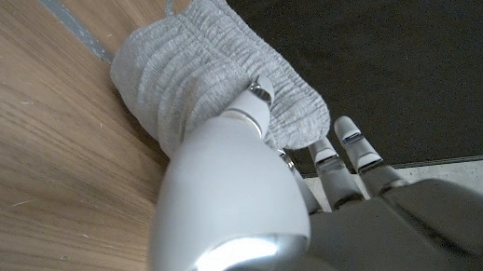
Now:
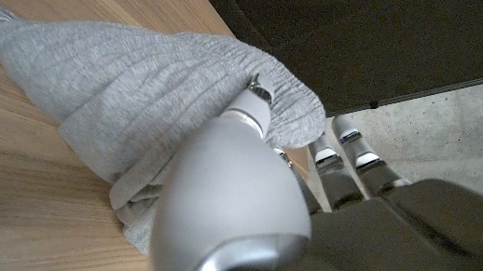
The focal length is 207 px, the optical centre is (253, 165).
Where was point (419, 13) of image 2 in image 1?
[382, 110]
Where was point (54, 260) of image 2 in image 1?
[117, 247]
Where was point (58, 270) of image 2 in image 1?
[117, 256]
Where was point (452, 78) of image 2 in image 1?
[410, 158]
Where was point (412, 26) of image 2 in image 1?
[378, 118]
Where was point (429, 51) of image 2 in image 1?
[391, 136]
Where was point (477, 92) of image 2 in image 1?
[431, 172]
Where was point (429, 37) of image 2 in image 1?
[390, 127]
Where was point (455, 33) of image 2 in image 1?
[407, 126]
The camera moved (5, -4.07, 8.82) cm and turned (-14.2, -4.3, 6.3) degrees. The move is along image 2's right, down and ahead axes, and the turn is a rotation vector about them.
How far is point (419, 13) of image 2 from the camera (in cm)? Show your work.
Same point in image 1: (382, 110)
Lens distortion: small, but non-square pixels can throw off triangulation
Estimated depth ≈ 40.0 cm
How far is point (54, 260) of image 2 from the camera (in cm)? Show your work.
Same point in image 1: (117, 247)
Lens distortion: small, but non-square pixels can throw off triangulation
Estimated depth ≈ 20.0 cm
